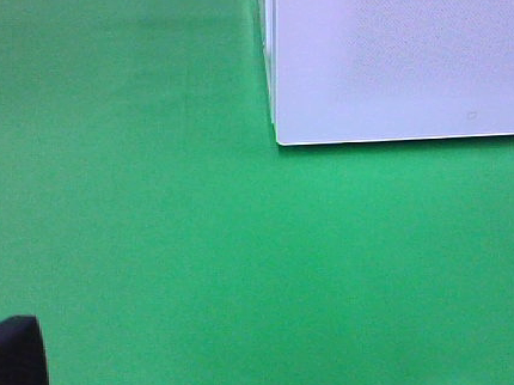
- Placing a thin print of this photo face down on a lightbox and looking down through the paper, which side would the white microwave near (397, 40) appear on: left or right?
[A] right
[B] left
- [B]
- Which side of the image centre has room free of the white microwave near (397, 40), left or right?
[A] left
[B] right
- [A]
